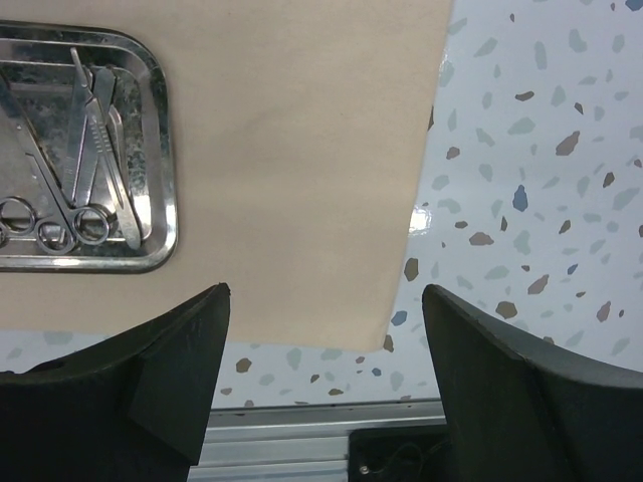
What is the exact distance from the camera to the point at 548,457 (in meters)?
0.07

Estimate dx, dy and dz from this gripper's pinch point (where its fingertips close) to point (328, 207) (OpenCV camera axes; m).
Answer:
(0.000, -0.048, 0.151)

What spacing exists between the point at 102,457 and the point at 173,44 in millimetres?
259

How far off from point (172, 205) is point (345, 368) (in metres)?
0.20

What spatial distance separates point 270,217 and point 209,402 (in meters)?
0.19

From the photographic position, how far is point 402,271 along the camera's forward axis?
1.069 feet

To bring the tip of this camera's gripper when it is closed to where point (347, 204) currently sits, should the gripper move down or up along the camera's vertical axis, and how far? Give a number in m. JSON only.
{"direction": "up", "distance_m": 0.050}

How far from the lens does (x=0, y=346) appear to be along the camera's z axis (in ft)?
1.03

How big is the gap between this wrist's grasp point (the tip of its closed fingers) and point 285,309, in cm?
18.2

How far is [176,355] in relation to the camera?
0.10 meters

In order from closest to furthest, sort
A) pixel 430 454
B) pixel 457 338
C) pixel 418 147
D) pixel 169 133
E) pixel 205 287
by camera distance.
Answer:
1. pixel 457 338
2. pixel 169 133
3. pixel 418 147
4. pixel 205 287
5. pixel 430 454

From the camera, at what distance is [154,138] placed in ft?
0.89

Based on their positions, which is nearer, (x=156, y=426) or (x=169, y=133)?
(x=156, y=426)

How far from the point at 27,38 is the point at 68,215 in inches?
4.47

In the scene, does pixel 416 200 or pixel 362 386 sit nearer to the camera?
pixel 416 200

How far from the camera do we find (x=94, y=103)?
0.854ft

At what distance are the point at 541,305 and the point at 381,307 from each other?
145mm

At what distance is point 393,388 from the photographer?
1.194 ft

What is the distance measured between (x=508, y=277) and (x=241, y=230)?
8.91 inches

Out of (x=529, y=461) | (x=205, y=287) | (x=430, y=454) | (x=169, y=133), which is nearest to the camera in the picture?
(x=529, y=461)

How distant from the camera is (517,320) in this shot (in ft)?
1.16

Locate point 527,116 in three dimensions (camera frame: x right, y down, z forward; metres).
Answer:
(0.149, -0.098, 0.293)

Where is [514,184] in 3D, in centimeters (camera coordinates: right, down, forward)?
(14.6, -5.0, 31.0)

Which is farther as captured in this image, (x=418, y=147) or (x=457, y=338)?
(x=418, y=147)

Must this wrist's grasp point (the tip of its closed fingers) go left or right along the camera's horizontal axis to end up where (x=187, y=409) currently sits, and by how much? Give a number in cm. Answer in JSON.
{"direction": "left", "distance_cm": 3.6}

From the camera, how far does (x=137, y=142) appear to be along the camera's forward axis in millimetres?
273

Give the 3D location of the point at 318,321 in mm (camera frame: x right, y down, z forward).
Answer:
(-9, 63, 332)
